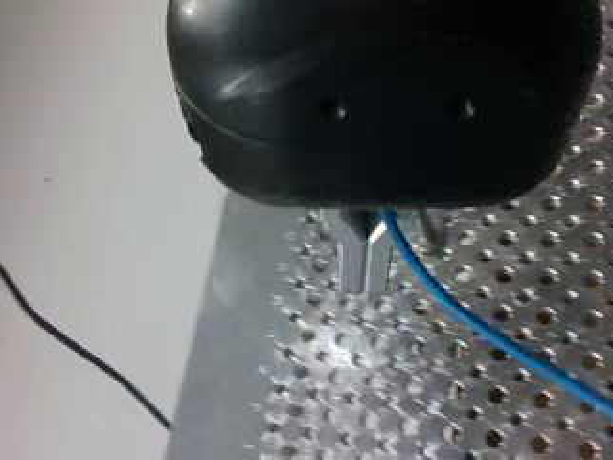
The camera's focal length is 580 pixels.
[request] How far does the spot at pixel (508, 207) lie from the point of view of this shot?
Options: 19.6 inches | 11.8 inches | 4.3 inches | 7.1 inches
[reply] 11.8 inches
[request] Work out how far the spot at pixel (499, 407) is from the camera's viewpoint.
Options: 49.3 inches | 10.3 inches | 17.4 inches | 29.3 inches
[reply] 10.3 inches
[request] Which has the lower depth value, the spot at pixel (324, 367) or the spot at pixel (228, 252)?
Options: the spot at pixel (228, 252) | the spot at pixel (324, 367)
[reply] the spot at pixel (324, 367)
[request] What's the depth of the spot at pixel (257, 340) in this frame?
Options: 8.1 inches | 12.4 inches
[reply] 12.4 inches
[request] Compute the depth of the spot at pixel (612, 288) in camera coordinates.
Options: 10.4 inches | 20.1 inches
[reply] 10.4 inches
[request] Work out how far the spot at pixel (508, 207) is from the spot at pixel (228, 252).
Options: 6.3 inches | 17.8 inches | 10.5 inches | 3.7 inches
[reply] 6.3 inches
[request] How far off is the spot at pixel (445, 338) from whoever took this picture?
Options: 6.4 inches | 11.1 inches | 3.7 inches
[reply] 11.1 inches
